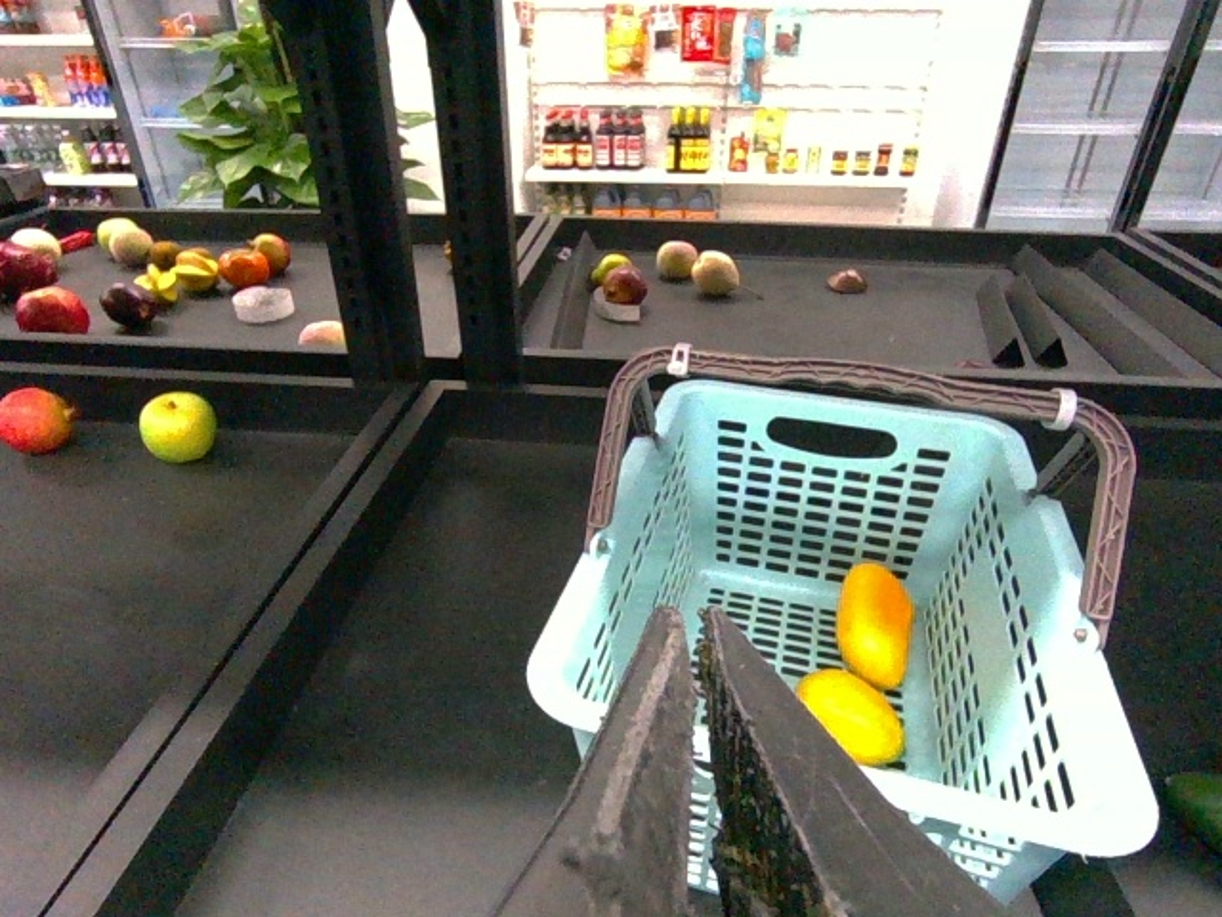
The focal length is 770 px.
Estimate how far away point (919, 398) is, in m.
0.43
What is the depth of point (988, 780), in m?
0.46
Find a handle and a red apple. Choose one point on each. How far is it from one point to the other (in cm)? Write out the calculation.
Handle: pixel (1062, 411), depth ≈ 40.0 cm
Red apple: pixel (35, 419), depth ≈ 91.5 cm
Offset across the image ≈ 93.6 cm
Depth offset = 91.5 - 40.0 = 51.5 cm
Total distance = √(offset across the image² + depth offset²) = √(93.6² + 51.5²) = 106.8 cm
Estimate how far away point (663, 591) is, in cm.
60.8
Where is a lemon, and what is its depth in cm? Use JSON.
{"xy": [850, 707], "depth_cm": 54.4}
